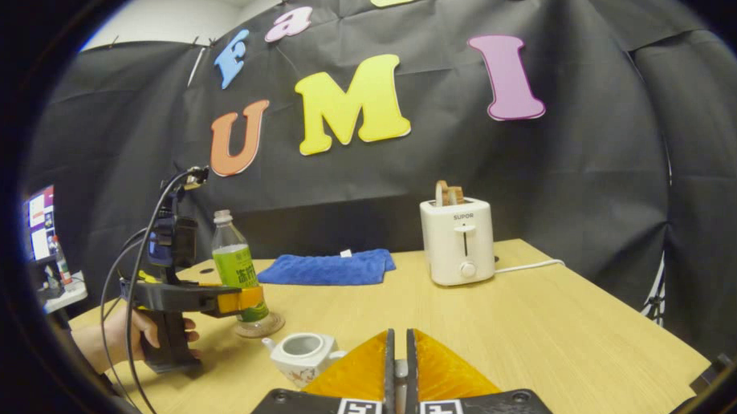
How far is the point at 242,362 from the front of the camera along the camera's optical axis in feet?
0.847

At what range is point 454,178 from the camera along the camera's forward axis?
26.30 inches

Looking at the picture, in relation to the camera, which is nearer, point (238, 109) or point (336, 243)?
point (336, 243)

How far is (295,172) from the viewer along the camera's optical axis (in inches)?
32.89

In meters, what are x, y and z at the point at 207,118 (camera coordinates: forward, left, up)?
(1.028, 0.779, 0.504)

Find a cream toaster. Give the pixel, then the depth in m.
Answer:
(458,241), 0.442 m

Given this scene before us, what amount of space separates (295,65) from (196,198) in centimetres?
76.6

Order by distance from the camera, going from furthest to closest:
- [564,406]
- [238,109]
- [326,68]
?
[238,109] → [326,68] → [564,406]

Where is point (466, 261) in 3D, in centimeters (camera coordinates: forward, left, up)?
(44.0, -17.6, -10.7)

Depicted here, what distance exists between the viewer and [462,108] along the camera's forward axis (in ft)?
2.044

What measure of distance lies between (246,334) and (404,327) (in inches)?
9.54

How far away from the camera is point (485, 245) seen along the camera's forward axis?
0.436 metres

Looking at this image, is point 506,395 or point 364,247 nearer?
point 506,395

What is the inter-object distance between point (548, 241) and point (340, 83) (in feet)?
2.708

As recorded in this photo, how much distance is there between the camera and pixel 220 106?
0.999 metres

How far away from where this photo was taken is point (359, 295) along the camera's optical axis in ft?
1.569

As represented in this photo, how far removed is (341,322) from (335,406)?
33.8 centimetres

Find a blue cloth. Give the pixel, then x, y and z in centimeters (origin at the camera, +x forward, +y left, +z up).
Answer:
(327, 269), at (62.5, 10.1, -16.9)

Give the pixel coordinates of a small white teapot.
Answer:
[301,353]

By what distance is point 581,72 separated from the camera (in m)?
0.464
